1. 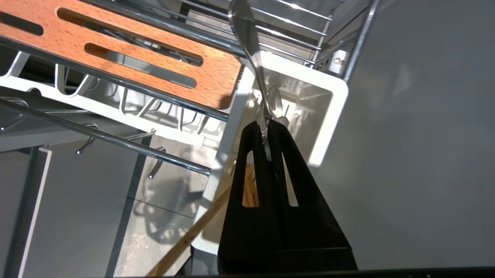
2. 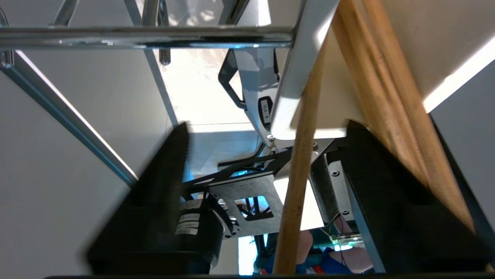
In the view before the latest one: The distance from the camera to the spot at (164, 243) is 37 inches.
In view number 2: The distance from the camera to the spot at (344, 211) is 15 inches.
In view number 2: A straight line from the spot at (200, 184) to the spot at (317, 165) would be 7 inches long.
